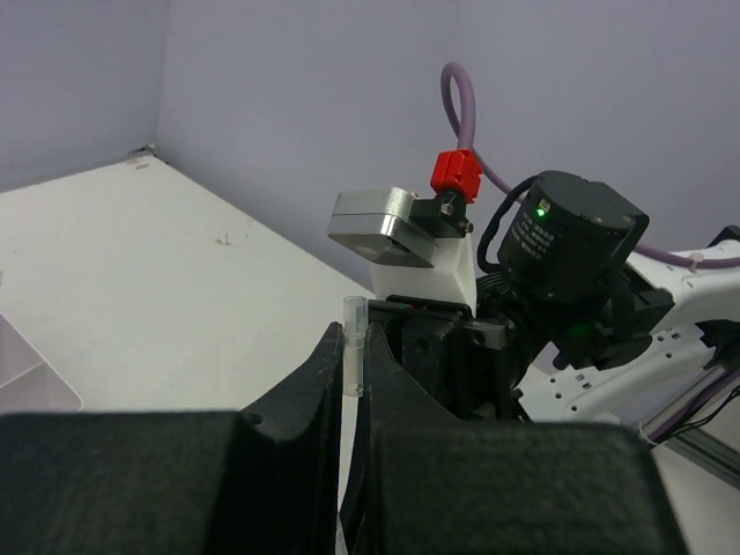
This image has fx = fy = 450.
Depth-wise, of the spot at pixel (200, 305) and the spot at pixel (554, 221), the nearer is the spot at pixel (554, 221).
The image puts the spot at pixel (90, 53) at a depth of 68 cm.
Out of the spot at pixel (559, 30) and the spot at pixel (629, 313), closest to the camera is the spot at pixel (629, 313).
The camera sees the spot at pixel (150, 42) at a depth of 76 cm.
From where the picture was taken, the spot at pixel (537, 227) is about 24 cm away.
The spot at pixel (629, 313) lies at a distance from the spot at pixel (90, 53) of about 80 cm.
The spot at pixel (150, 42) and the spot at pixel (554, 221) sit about 80 cm from each other.
